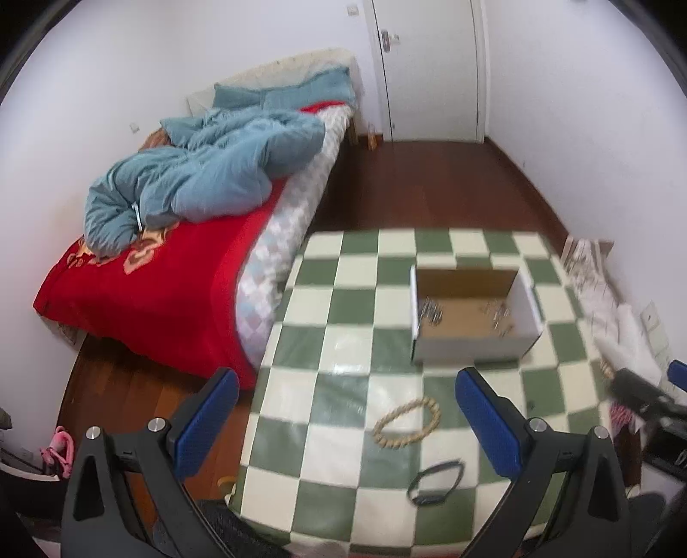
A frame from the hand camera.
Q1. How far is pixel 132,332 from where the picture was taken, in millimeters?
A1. 588 millimeters.

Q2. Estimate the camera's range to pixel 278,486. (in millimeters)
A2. 267 millimeters.

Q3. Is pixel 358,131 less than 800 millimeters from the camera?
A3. No.

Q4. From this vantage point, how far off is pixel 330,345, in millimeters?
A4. 399 millimeters.

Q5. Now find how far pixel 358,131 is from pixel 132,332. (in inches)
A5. 88.0 inches.

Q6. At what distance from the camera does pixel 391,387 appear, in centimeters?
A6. 34.2 centimeters.

